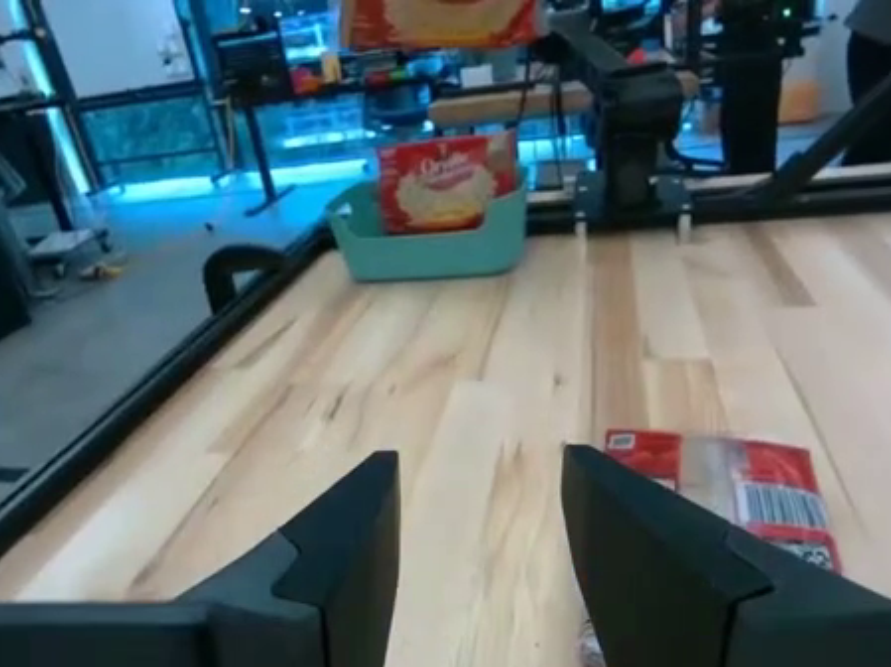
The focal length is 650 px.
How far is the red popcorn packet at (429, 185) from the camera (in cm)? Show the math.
Real span ≈ 14.6 cm
Endpoints: (380, 191), (516, 177)
Span in the image = √((516 − 380)² + (191 − 177)²) = 137 px
Depth = focal length × real span / span in the image = 650 × 14.6 / 137 = 69.3 cm
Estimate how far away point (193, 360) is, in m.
0.552
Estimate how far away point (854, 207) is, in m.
0.652
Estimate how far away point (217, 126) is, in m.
4.538
